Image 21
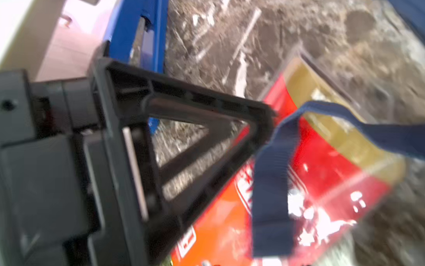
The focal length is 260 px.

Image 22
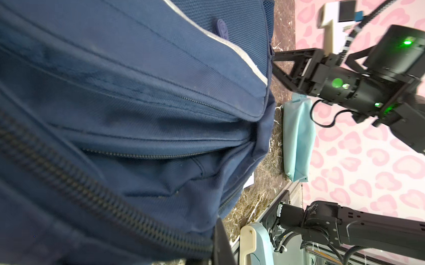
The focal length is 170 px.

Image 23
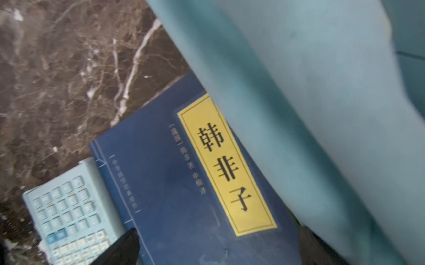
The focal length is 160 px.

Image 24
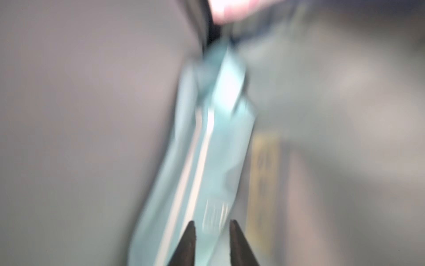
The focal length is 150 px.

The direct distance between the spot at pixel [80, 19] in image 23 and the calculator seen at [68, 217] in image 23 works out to 16 cm.
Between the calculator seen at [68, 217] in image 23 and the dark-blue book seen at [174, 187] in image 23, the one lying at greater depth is the calculator.
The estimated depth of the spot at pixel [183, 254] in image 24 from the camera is 7 cm.
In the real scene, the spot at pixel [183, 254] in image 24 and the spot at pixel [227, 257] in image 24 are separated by 14 cm, point to point.
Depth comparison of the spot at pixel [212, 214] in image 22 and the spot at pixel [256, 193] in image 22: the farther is the spot at pixel [256, 193] in image 22.
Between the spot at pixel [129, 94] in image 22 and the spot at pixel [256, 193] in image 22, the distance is 39 cm.
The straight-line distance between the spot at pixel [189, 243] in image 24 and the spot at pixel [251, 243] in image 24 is 14 cm.
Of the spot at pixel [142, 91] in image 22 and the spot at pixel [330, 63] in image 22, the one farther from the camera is the spot at pixel [330, 63] in image 22.
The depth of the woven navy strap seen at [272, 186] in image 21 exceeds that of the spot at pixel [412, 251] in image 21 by 5 cm.
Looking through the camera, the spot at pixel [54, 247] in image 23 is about 15 cm away.
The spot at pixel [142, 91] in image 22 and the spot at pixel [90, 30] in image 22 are 3 cm apart.
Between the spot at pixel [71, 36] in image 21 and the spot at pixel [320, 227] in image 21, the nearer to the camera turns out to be the spot at pixel [320, 227] in image 21.
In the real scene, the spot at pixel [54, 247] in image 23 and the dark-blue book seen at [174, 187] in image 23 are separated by 13 cm, point to point.
